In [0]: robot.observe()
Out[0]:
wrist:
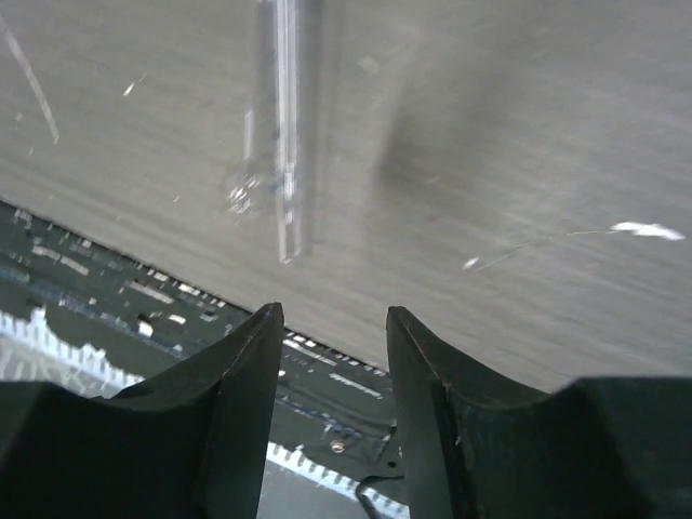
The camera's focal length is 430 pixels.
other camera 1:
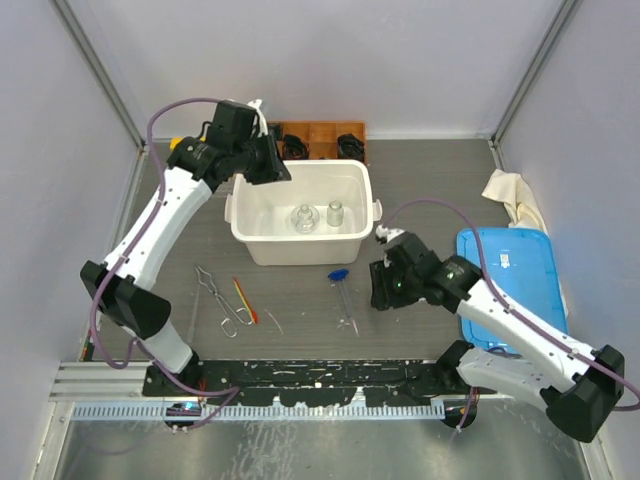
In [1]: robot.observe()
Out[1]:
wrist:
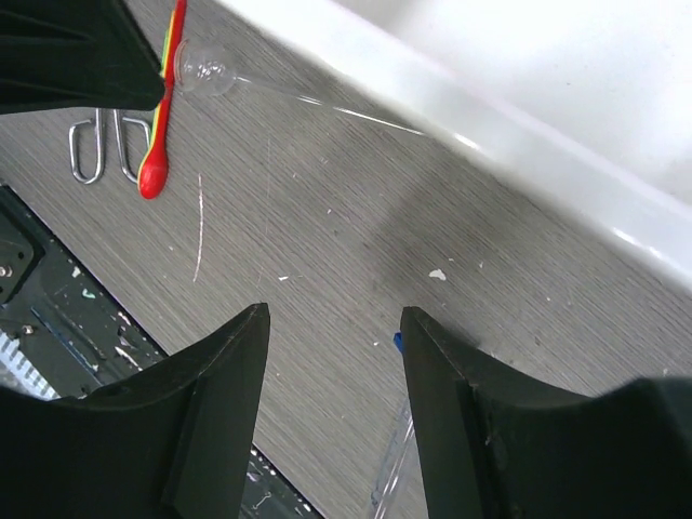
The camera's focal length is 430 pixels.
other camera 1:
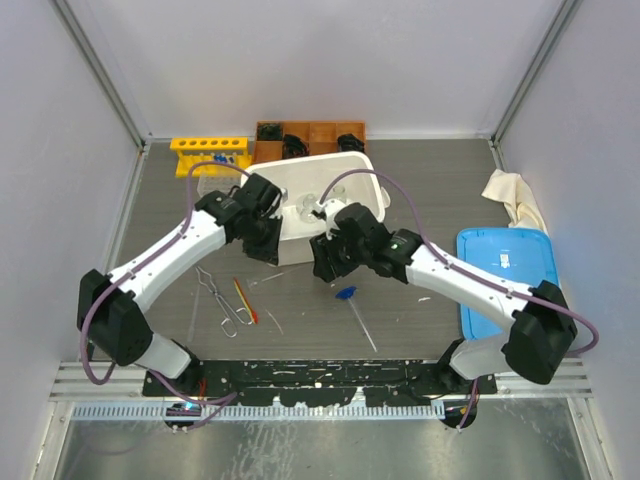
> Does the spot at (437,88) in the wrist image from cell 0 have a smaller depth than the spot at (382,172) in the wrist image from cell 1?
Yes.
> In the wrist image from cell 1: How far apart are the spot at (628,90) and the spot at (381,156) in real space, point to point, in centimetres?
14.1 centimeters.
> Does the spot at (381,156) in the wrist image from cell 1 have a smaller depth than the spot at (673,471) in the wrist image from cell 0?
No.
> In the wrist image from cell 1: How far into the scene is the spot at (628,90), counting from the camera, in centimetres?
23.0 centimeters.
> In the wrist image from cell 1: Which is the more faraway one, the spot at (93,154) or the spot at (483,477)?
The spot at (93,154).
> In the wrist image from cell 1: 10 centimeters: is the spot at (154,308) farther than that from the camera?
Yes.
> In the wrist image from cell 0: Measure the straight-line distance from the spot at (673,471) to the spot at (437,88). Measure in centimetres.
22.0 centimeters.
